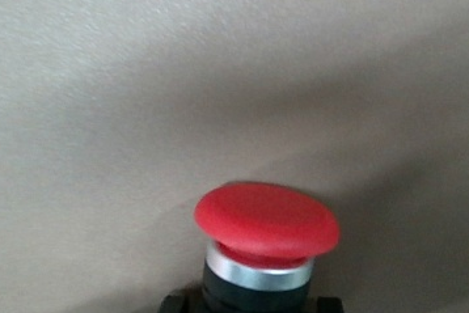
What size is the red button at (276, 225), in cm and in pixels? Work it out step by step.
Real size ~ 3.9 cm
Endpoints: (199, 225), (337, 225)
Size in the image = 337 - 199 = 138 px
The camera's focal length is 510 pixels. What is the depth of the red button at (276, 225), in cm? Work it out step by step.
Distance = focal length * real size / size in the image = 510 * 3.9 / 138 = 14.4 cm
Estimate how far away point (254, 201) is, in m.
0.14
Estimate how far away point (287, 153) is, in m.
0.15
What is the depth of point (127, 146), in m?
0.14
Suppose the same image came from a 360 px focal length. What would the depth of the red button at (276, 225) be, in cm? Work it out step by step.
Distance = focal length * real size / size in the image = 360 * 3.9 / 138 = 10.2 cm
